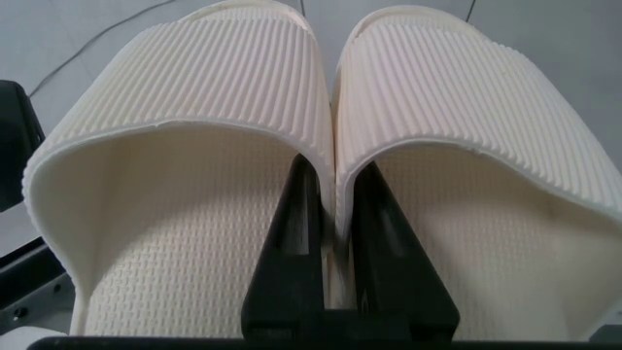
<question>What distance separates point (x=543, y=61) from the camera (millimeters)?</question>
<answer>327</answer>
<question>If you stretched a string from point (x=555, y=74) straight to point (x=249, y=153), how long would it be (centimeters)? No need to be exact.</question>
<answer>34</answer>
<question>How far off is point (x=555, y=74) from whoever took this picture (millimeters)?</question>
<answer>318</answer>
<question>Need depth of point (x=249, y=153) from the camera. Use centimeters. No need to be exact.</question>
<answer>13</answer>
